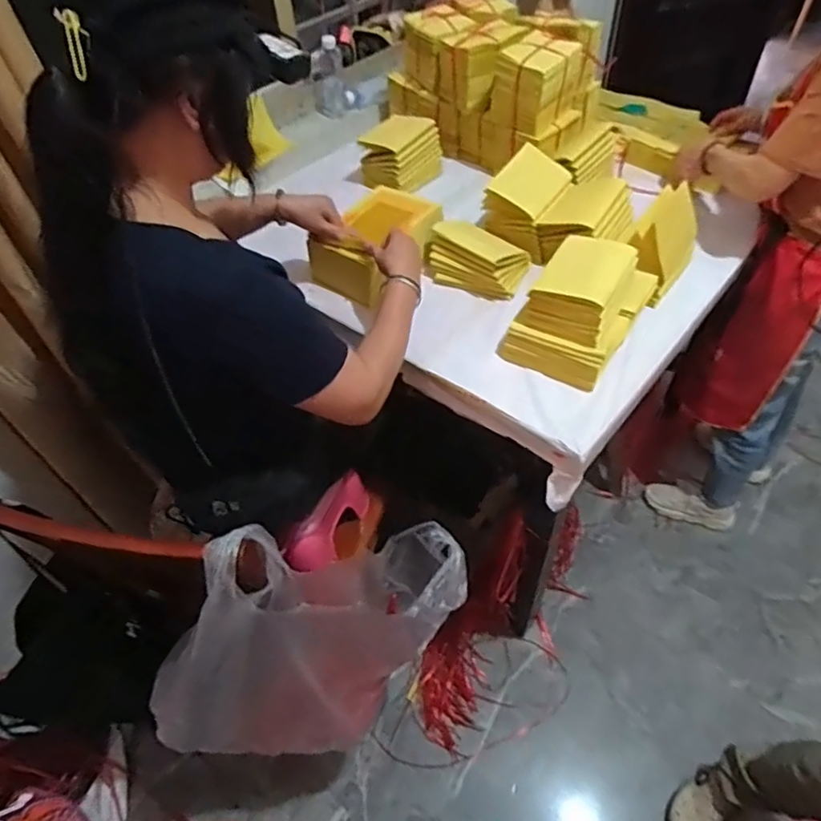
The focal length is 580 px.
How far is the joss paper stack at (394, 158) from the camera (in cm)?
133.5
